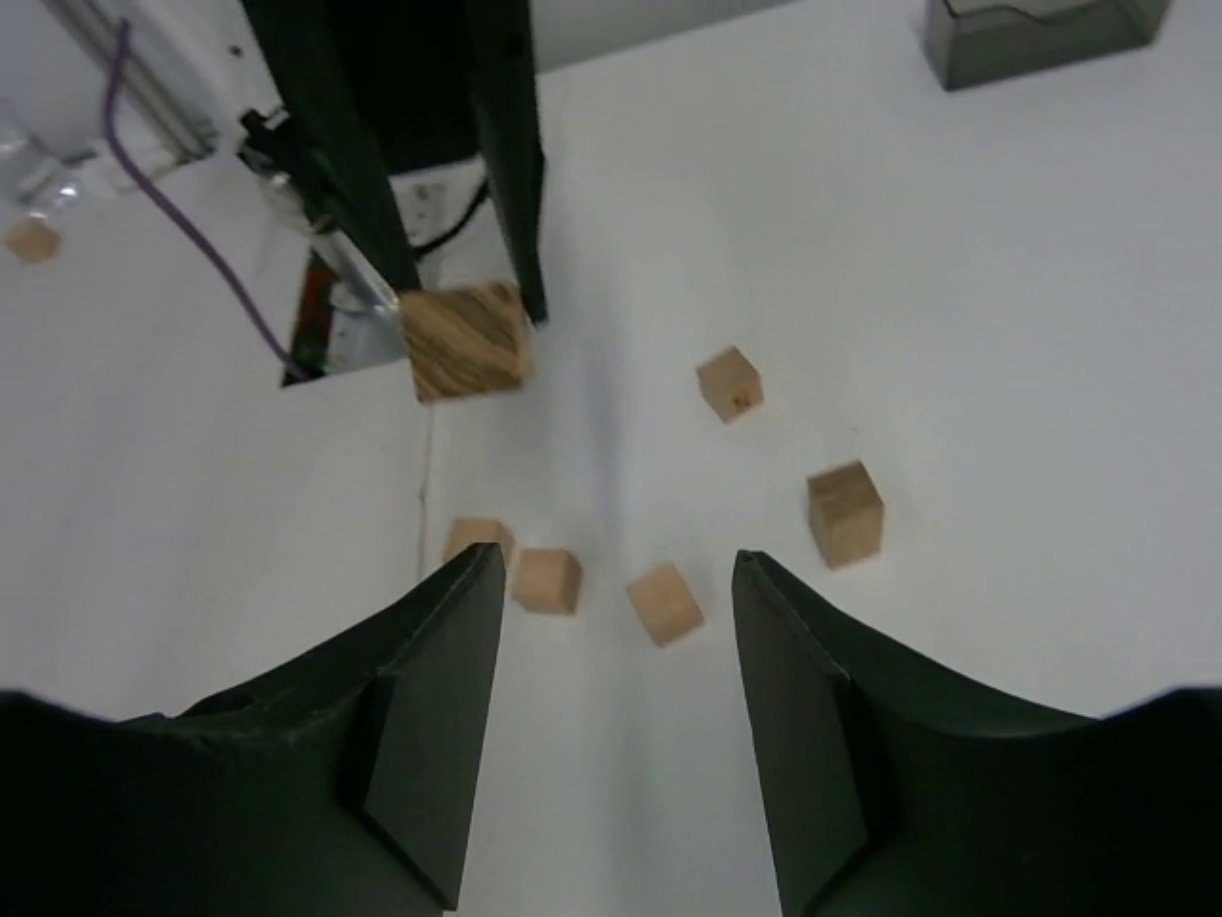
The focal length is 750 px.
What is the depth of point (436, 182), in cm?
67.6
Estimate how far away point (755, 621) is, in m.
0.134
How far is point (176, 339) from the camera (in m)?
0.653
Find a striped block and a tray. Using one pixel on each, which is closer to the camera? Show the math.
Striped block: at (464, 342), depth ≈ 20.2 cm
Tray: at (1041, 29), depth ≈ 55.3 cm
Comparison: 20.2 < 55.3
Closer: striped block
